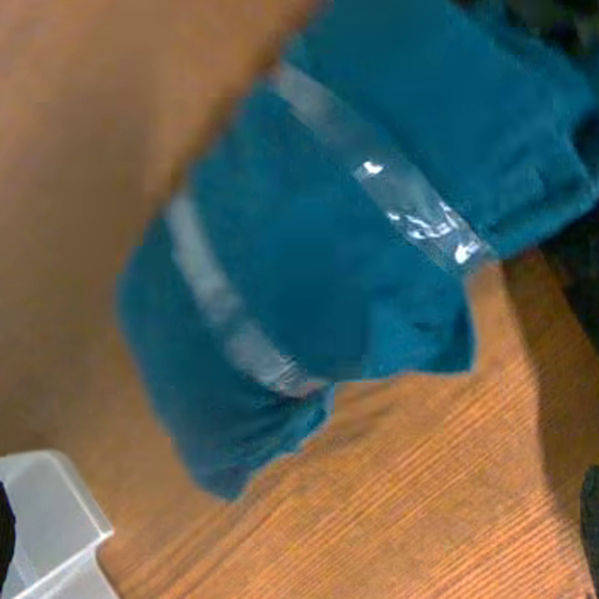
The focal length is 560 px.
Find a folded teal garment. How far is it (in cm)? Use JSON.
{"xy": [357, 256], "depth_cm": 19.3}
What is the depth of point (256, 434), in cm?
21.1
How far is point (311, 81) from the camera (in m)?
0.211
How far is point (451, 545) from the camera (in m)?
0.247
